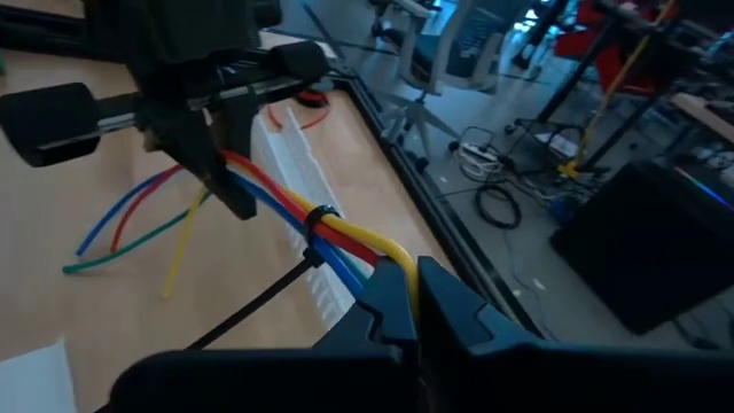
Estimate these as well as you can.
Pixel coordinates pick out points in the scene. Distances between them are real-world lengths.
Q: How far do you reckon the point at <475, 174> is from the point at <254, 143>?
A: 1958 millimeters.
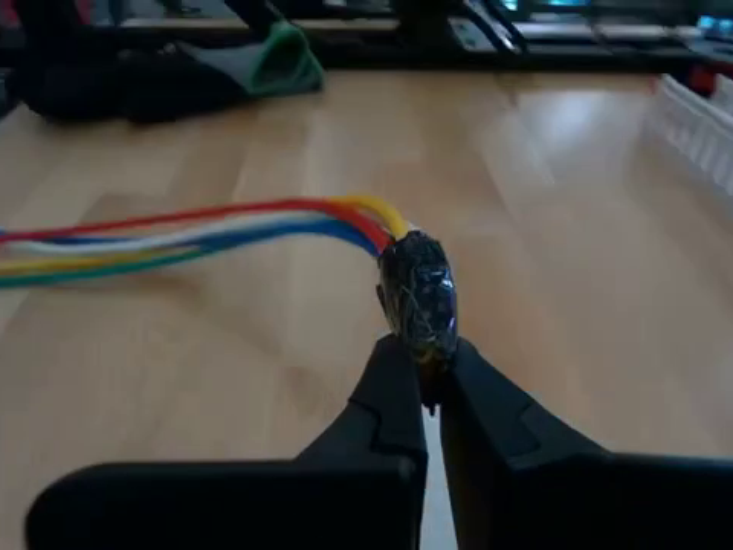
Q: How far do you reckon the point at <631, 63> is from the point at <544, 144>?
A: 217 millimeters.
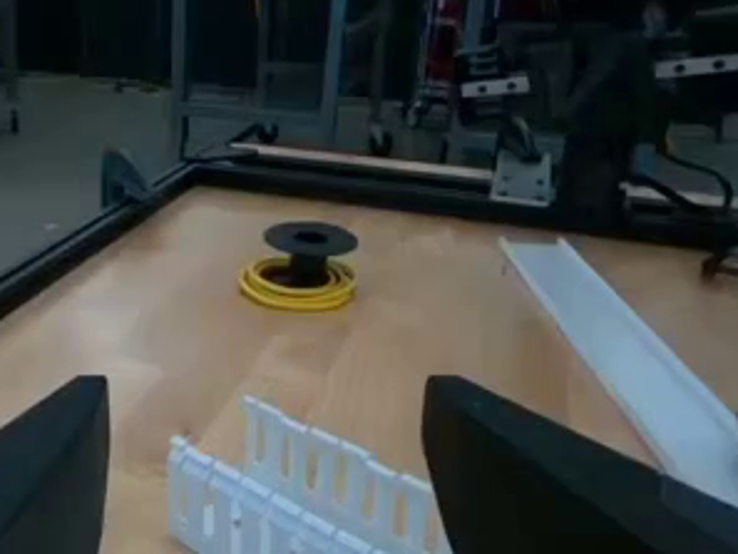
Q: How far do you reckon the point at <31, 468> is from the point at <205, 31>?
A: 3815 millimeters.
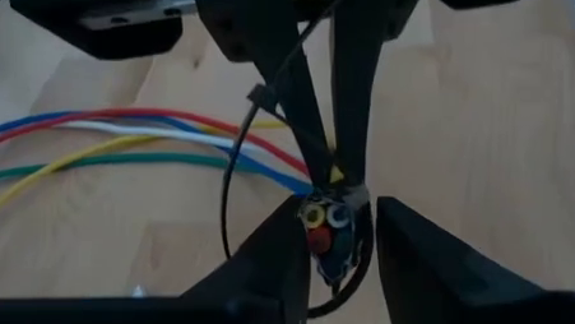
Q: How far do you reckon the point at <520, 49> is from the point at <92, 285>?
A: 306 millimeters.
